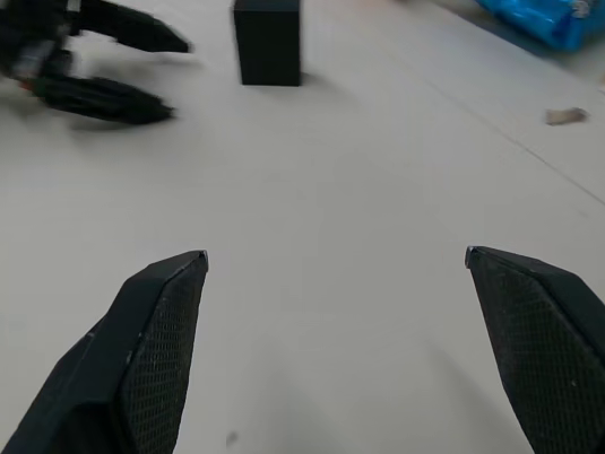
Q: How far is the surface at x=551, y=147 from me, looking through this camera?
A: I'd estimate 28.6 cm.
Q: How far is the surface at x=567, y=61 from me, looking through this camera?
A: I'd estimate 34.6 cm.
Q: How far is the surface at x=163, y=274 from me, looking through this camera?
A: I'd estimate 8.0 cm.
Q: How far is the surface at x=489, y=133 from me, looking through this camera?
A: I'd estimate 29.4 cm.
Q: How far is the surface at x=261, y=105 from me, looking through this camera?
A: I'd estimate 31.1 cm.
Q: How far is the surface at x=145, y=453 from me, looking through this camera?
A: I'd estimate 6.4 cm.
